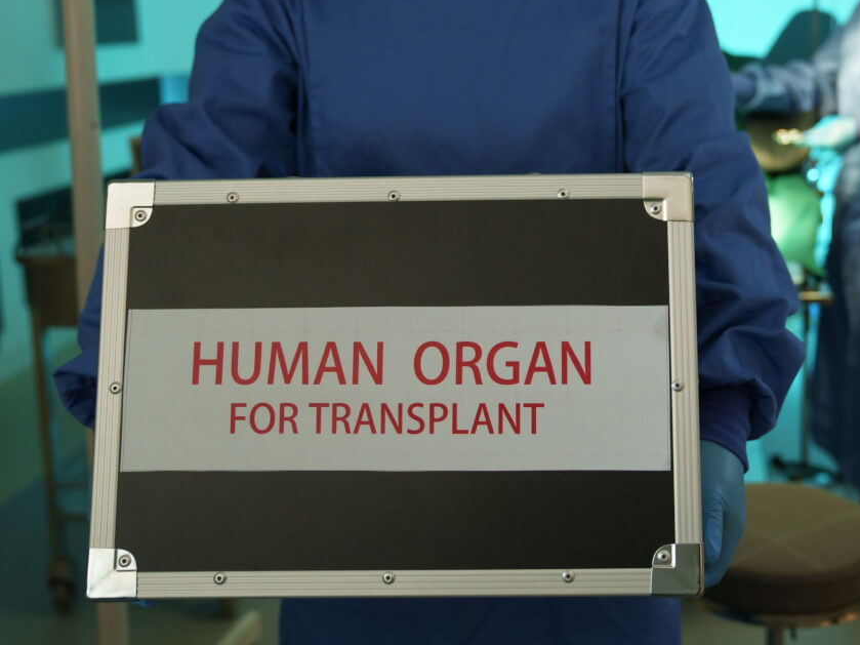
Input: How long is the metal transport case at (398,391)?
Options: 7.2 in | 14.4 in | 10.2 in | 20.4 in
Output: 20.4 in
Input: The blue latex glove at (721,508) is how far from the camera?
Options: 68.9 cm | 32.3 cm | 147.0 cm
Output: 147.0 cm
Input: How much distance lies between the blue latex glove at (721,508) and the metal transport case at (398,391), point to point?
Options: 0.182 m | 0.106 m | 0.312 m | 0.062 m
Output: 0.312 m
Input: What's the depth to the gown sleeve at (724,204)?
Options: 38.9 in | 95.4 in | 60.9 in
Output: 60.9 in
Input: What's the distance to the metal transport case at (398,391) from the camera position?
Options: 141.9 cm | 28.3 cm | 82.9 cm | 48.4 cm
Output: 141.9 cm
